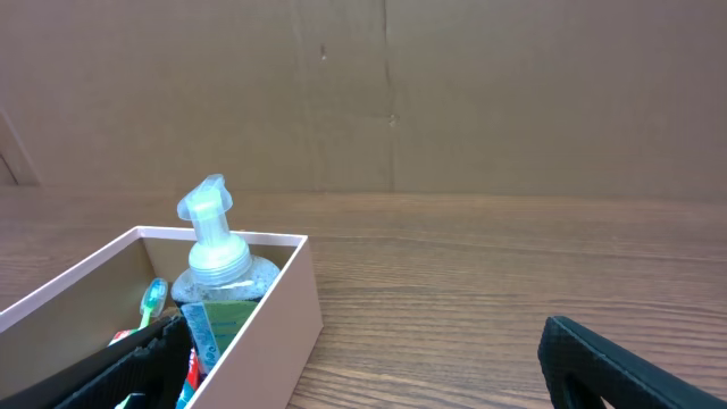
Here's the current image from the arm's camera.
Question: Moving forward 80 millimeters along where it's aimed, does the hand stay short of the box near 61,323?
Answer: Yes.

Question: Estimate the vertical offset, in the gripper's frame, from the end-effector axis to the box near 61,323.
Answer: Down by 148 millimeters.

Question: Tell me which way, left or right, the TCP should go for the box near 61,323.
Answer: Left.

